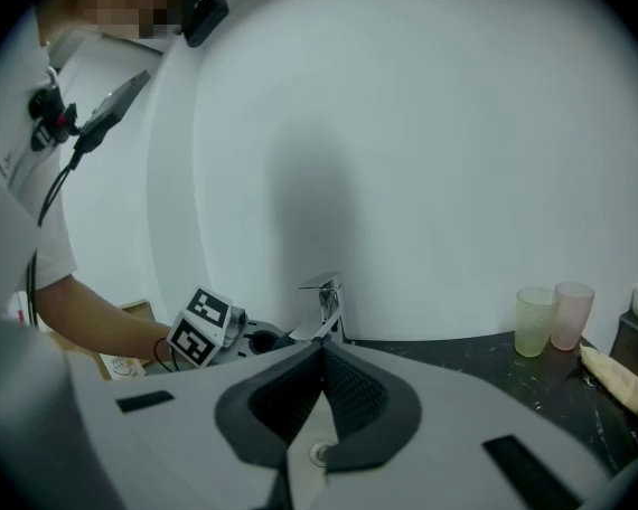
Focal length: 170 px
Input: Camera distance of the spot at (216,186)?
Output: approx. 53.9 cm
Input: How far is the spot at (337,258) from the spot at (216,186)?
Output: approx. 51.2 cm
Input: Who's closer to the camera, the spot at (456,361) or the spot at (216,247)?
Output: the spot at (456,361)
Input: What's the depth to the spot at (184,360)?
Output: approx. 18.6 cm
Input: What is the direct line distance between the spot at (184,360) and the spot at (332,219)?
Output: approx. 38.4 cm
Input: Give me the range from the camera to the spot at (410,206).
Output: approx. 30.7 cm
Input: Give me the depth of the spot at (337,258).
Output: approx. 38.5 cm
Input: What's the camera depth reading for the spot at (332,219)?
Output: approx. 37.8 cm
